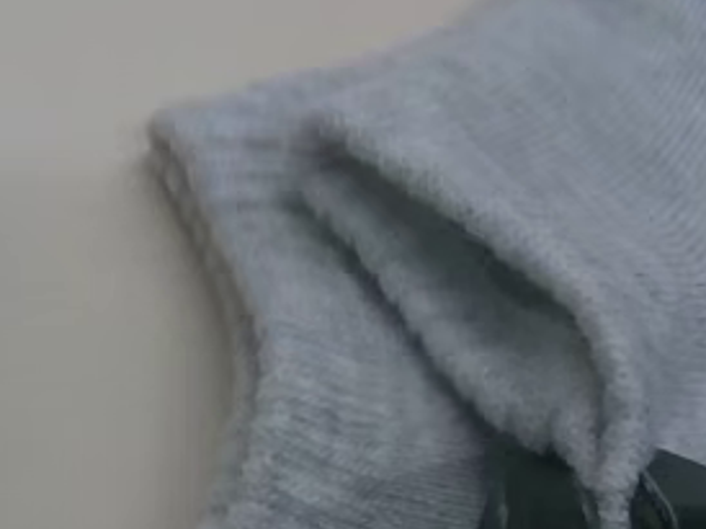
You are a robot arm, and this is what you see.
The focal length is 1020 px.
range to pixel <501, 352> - 0.096 meters
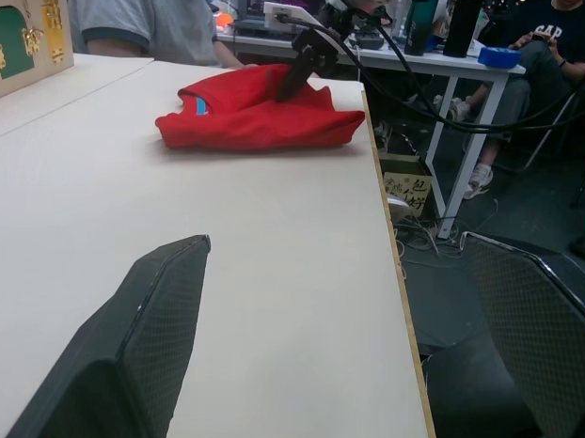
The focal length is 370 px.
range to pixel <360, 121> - 0.391 meters
